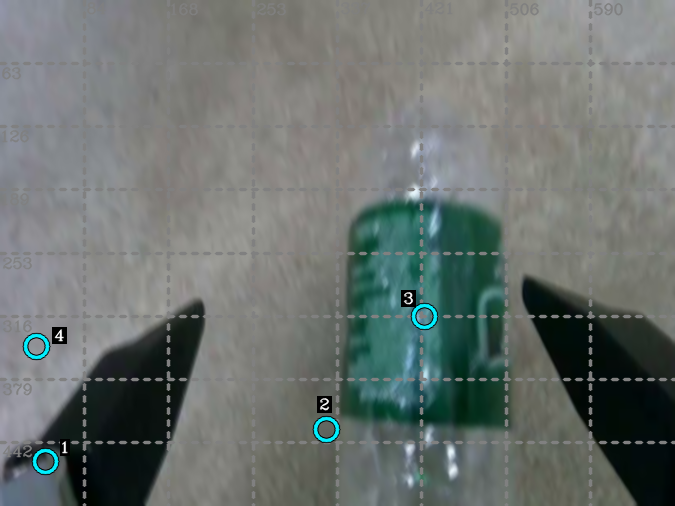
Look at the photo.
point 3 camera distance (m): 0.118
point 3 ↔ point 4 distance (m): 0.188
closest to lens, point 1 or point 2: point 1
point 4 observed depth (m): 0.191
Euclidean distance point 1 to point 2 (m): 0.116
